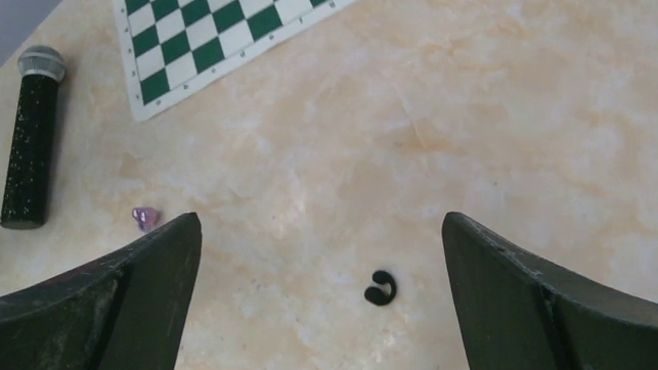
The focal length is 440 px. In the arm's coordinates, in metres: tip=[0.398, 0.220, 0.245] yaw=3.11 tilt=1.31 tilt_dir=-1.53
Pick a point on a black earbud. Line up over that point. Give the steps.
Black earbud: at (377, 295)
Spot straight below the gripper: (406, 302)
Offset right in the picture ≈ -0.021 m
Offset up in the picture ≈ 0.005 m
Picture right, in the arm's axes = (cos(yaw), sin(yaw)) = (cos(3.11), sin(3.11)) = (-1.000, 0.032)
Picture up, in the arm's axes = (-sin(yaw), cos(yaw)) = (-0.032, -1.000)
Move = offset right · picture right + offset up · picture up = -0.021 · (-1.000, 0.032) + 0.005 · (-0.032, -1.000) = (0.021, -0.006) m
Target = tip + move = (0.398, 0.220) + (0.021, -0.006) = (0.419, 0.214) m
Distance to move = √(0.021² + (-0.006)²) = 0.022 m
Already lined up (within 0.02 m)? 0.022 ≥ 0.02, so no
